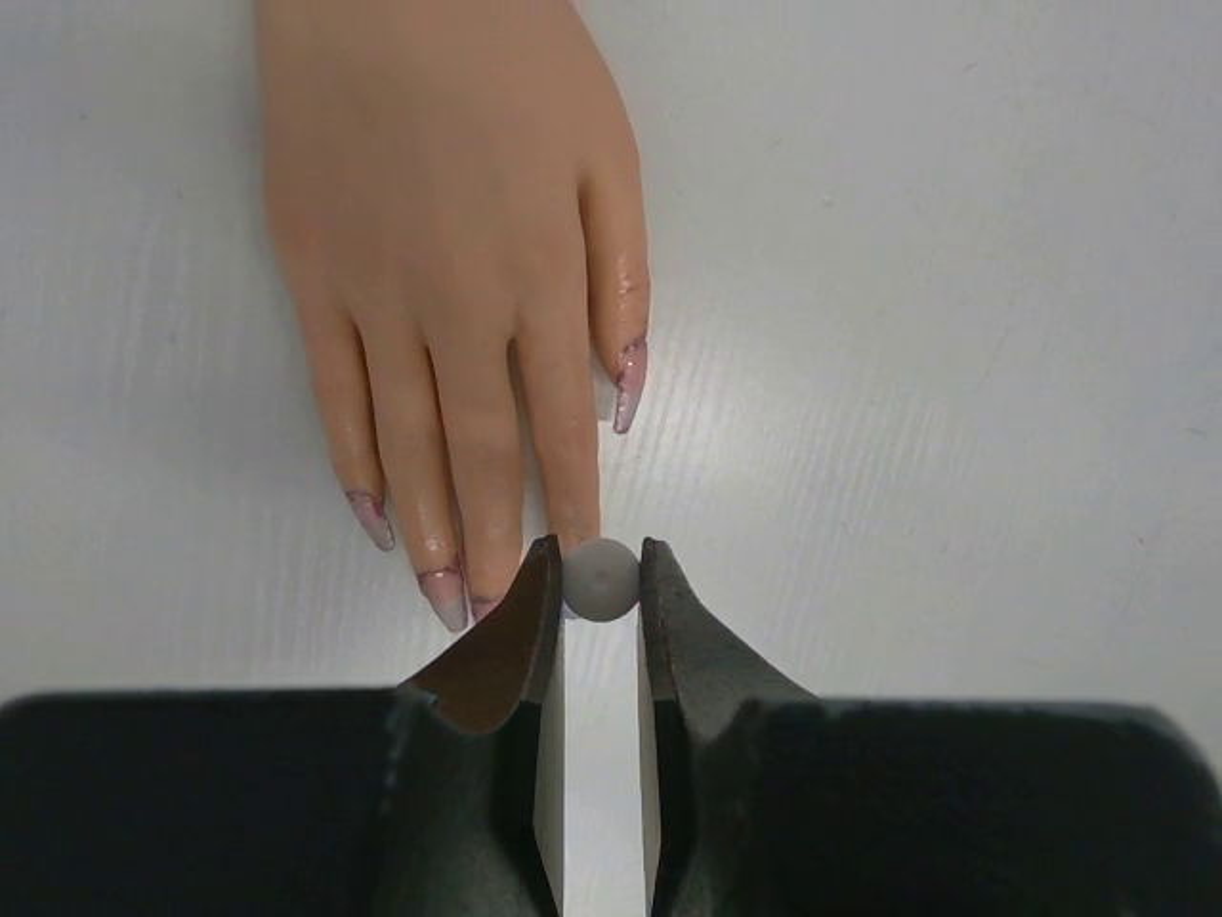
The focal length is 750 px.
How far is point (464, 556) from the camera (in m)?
0.192
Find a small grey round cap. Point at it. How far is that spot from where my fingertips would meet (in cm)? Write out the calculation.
Where the fingertips would meet: pixel (607, 556), depth ~ 14.9 cm
Small grey round cap: pixel (600, 568), depth ~ 13.3 cm
Ahead = object depth - fingertip depth = 13.3 - 14.9 = -1.6 cm
Right of the fingertips ~ -0.1 cm
Down from the fingertips ~ 0.0 cm
Distance = sqrt(ahead**2 + right**2 + down**2) = sqrt((-1.6)**2 + (-0.1)**2 + 0.0**2) = 1.6 cm
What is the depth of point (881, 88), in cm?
20.7
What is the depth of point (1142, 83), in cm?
22.9
